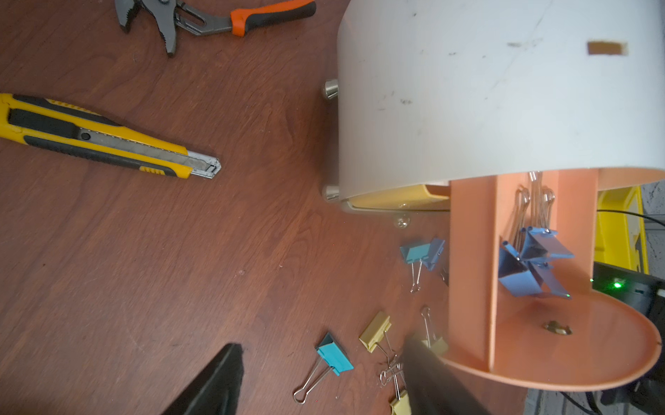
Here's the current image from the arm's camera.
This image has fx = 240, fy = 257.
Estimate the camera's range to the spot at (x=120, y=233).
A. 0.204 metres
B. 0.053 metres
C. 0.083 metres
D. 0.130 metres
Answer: A.
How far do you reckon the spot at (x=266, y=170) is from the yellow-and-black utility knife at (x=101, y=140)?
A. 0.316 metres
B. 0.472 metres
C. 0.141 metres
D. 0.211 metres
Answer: C.
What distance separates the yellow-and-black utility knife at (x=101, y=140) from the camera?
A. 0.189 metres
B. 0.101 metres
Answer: A.
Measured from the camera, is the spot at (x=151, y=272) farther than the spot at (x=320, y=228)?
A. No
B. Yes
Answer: A.
